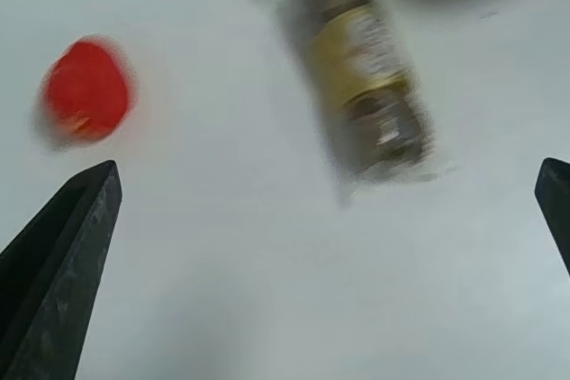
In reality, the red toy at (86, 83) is 4.4 centimetres wide.
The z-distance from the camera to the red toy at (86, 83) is 29.1 centimetres.
